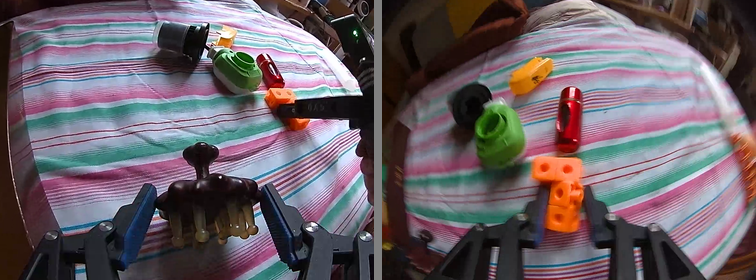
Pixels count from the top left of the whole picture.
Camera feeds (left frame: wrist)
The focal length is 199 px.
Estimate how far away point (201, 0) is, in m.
0.421
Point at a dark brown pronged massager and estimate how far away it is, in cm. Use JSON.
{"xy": [209, 198], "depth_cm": 10.1}
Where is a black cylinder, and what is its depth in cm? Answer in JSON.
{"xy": [182, 40], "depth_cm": 21.9}
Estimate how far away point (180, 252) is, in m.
0.120
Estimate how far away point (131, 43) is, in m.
0.238
